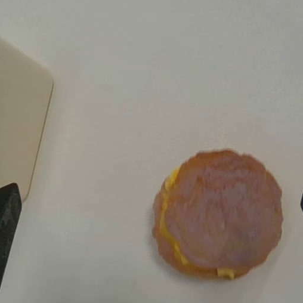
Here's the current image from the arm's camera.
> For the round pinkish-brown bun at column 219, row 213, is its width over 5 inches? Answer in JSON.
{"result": false}
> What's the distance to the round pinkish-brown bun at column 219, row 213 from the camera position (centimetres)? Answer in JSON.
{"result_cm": 19.8}
